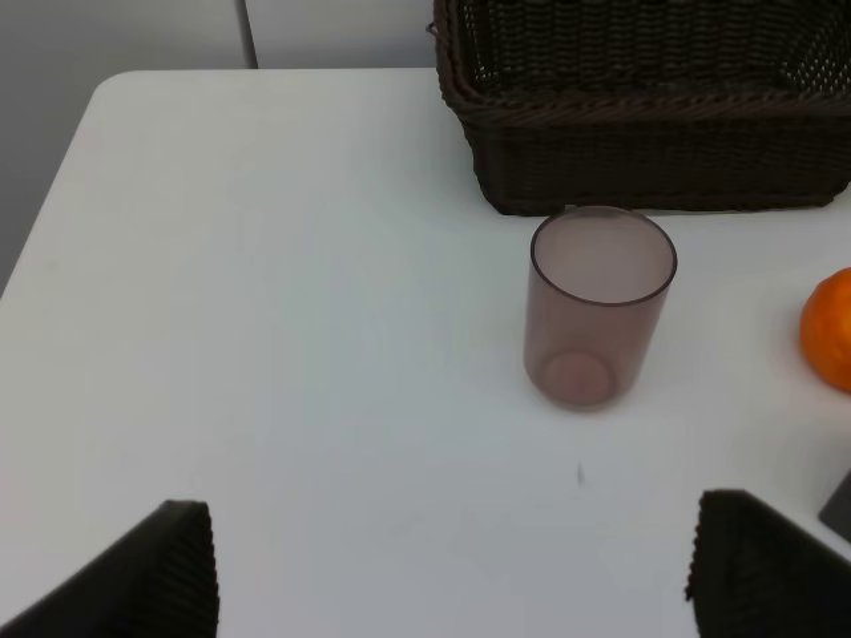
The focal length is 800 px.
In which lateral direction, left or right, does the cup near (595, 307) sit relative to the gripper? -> Right
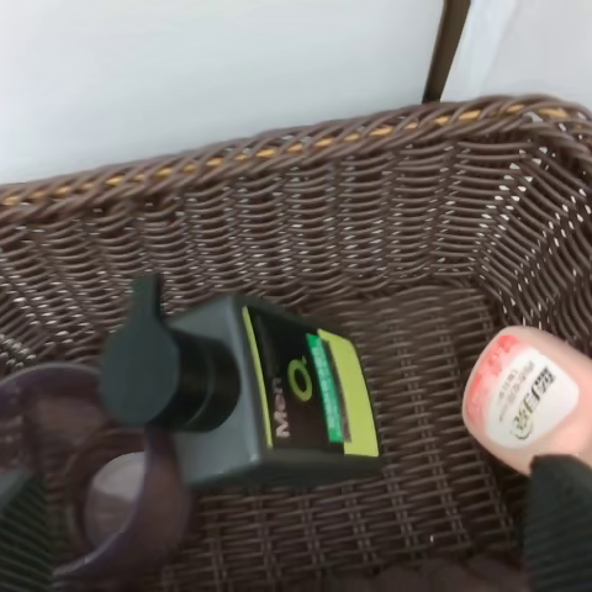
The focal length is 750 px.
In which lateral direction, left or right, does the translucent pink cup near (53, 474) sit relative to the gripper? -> Left
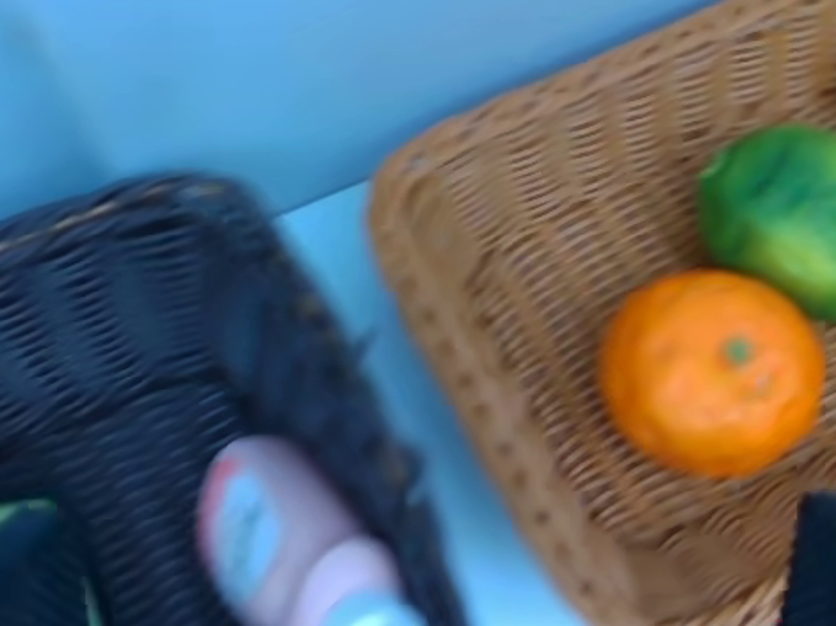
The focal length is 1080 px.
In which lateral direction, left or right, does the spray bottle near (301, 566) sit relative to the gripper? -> Left
